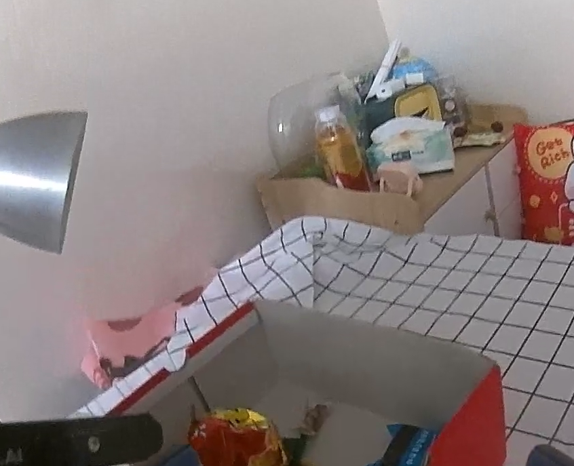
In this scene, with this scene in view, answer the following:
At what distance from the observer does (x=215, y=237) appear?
3.038 feet

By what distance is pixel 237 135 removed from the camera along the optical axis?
37.65 inches

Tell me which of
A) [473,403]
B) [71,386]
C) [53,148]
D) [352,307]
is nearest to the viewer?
[473,403]

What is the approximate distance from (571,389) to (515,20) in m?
0.977

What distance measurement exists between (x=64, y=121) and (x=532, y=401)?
490 mm

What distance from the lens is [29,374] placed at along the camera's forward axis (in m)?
0.679

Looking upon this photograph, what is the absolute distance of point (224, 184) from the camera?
940 millimetres

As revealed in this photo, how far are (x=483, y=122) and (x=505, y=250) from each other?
62.3 cm

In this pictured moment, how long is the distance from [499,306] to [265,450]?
12.98 inches

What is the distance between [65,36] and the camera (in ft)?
2.322

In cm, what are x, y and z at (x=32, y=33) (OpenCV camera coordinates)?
(-39.8, -32.3, 66.9)

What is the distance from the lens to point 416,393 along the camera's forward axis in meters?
0.399

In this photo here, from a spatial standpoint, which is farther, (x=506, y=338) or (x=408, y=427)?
(x=506, y=338)

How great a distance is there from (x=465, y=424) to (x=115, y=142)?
689 millimetres

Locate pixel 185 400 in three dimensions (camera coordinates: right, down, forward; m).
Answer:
(-0.101, 0.157, 0.461)

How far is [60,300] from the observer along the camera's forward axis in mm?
721

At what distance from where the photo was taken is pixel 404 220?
30.89 inches

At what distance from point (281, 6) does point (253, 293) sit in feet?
2.139

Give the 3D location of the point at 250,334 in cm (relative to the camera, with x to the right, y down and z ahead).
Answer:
(-3.9, 10.3, 51.2)

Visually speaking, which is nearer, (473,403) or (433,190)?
(473,403)

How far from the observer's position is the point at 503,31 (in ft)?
3.560

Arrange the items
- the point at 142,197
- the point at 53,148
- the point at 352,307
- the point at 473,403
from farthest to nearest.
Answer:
1. the point at 142,197
2. the point at 352,307
3. the point at 53,148
4. the point at 473,403
